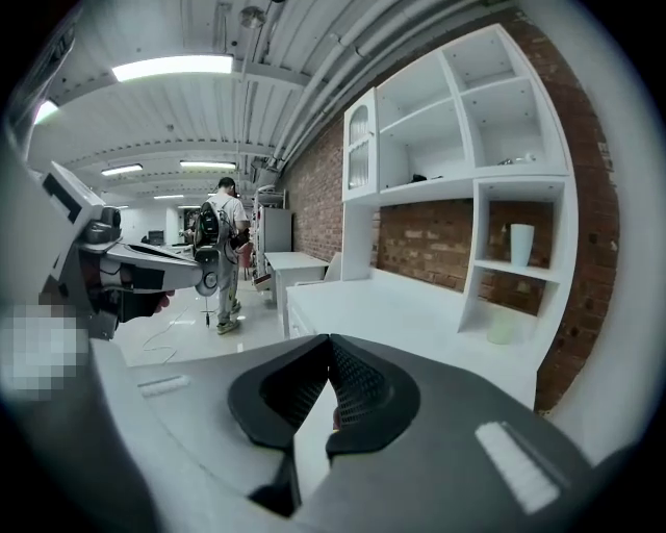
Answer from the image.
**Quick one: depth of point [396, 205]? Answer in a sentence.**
From the viewpoint of this photo, point [396, 205] is 3.2 feet away.

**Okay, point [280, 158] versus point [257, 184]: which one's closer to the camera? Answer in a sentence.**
Between point [280, 158] and point [257, 184], the one that comes first in depth is point [280, 158].

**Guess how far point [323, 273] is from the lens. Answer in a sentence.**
The picture puts point [323, 273] at a depth of 5.4 feet.

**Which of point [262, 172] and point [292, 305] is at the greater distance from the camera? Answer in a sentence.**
In this photo, of point [262, 172] and point [292, 305], the more distant one is point [262, 172].

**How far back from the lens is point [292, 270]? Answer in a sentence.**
The camera sees point [292, 270] at a depth of 4.9 feet.

